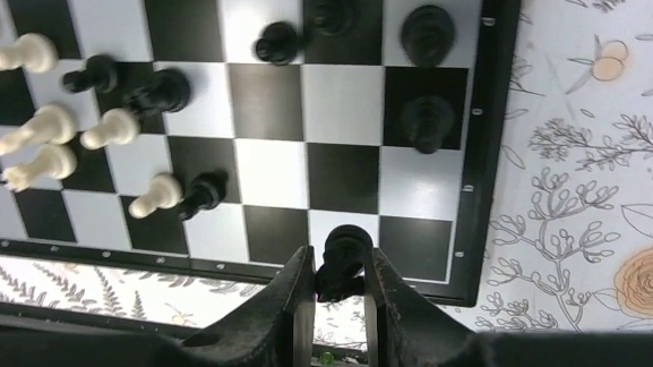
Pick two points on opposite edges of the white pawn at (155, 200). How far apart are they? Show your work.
Actual size ~ 2.4 cm
Endpoints: (138, 217), (176, 180)
Size in the image = sqrt((176 - 138)**2 + (217 - 180)**2) = 53 px
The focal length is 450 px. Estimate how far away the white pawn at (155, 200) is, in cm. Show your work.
Depth = focal length * actual size / size in the image = 450 * 2.4 / 53 = 20.4 cm
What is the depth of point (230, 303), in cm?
25.5
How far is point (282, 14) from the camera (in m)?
0.17
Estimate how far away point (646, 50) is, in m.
0.16
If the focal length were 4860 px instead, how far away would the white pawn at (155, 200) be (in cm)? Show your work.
Depth = focal length * actual size / size in the image = 4860 * 2.4 / 53 = 220.1 cm
